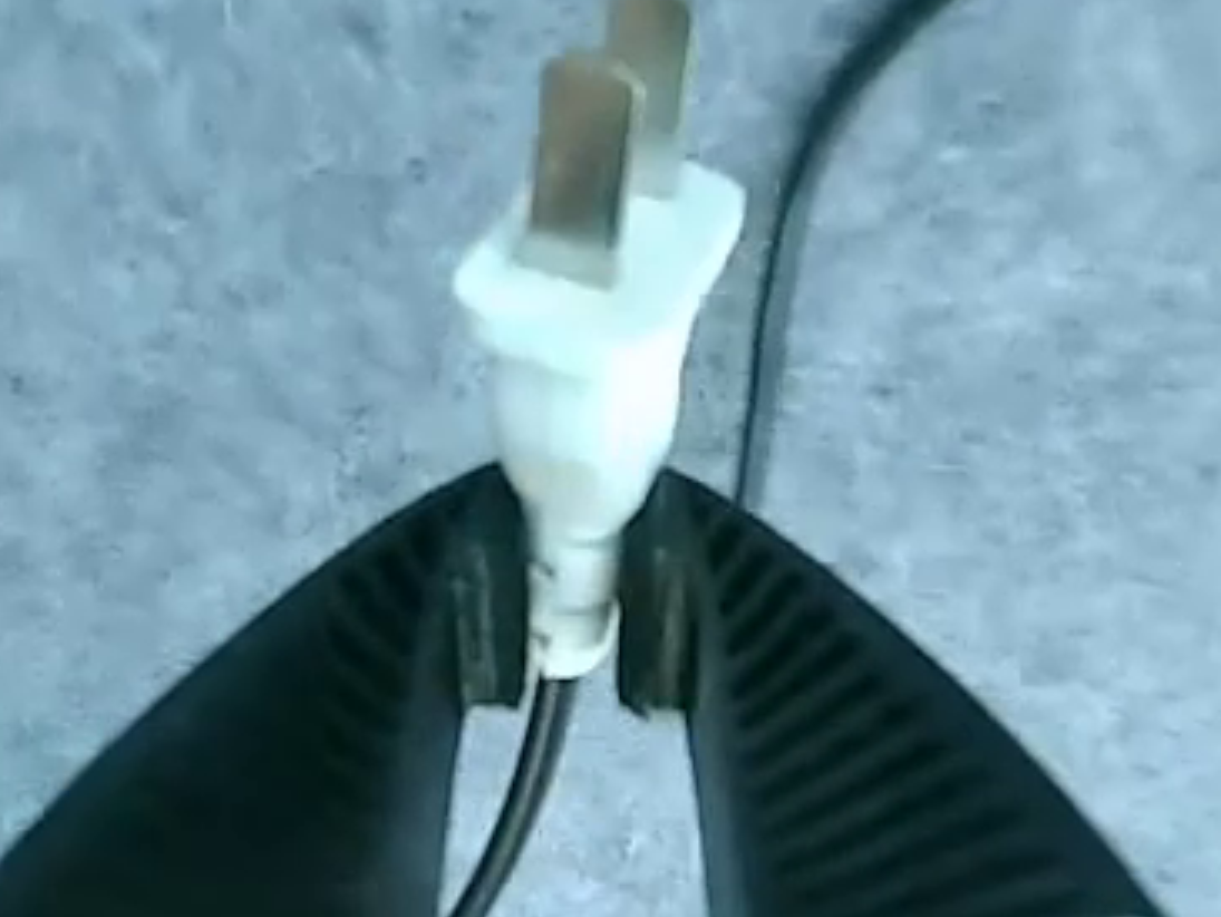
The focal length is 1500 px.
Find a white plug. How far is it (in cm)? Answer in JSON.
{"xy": [583, 289], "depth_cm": 10.7}
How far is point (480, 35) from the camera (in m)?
0.173
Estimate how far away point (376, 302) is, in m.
0.194
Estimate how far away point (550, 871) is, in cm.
25.1
